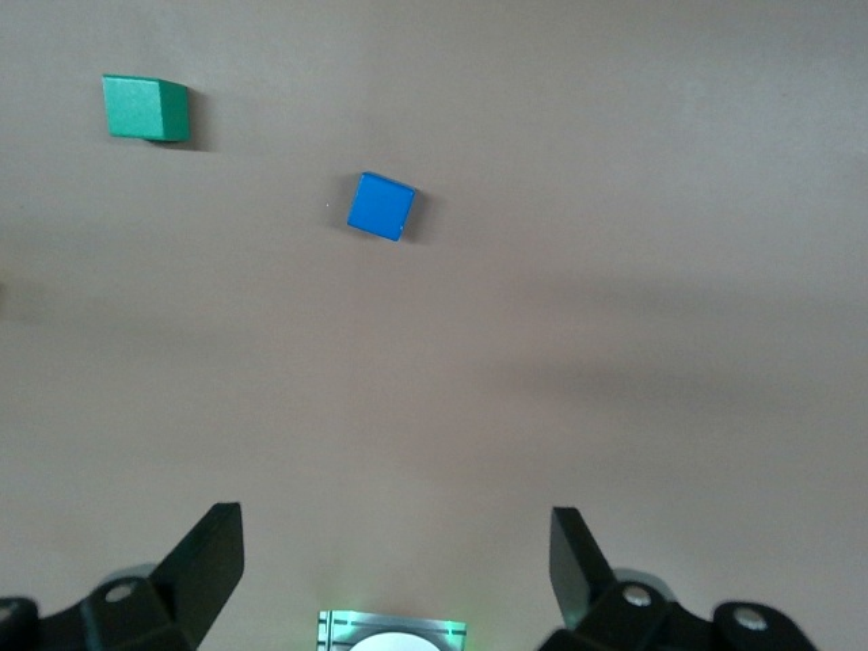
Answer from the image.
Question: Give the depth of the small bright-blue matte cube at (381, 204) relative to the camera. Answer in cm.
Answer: That's 47.4 centimeters.

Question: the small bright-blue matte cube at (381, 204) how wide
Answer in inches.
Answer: I'd put it at 1.9 inches.

